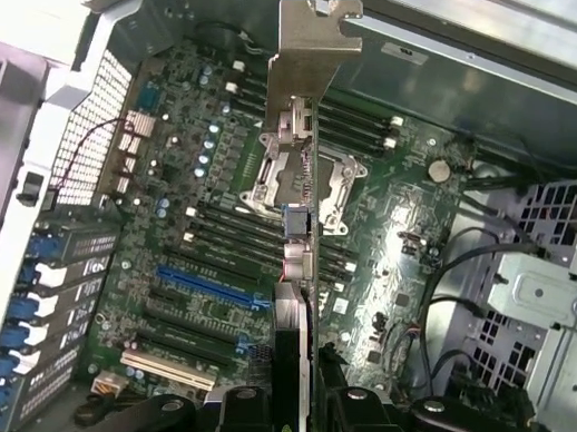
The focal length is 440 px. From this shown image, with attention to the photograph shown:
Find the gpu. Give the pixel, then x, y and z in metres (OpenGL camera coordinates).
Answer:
(297,322), at (0.003, -0.033, -0.137)

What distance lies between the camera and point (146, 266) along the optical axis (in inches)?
15.46

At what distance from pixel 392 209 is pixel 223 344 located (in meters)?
0.197

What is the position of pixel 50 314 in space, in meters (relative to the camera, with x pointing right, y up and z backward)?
(-0.166, -0.069, -0.297)

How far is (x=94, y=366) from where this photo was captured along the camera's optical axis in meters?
0.389

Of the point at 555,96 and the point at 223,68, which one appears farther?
the point at 223,68

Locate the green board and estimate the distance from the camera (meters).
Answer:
(196, 232), 0.391 meters

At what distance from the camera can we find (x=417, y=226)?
407mm

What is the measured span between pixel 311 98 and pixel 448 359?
0.331 meters

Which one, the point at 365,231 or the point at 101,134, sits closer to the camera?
the point at 101,134

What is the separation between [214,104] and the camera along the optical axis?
396 mm

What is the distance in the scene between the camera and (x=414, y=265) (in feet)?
1.336

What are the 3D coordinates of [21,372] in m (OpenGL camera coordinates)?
(-0.180, -0.106, -0.284)

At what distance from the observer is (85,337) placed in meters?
0.386

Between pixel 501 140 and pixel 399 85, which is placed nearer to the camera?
pixel 399 85

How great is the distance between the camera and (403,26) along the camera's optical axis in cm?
25.4

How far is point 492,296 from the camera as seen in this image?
33.1 centimetres

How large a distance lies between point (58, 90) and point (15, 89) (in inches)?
6.90

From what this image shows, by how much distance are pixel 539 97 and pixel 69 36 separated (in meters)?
0.397
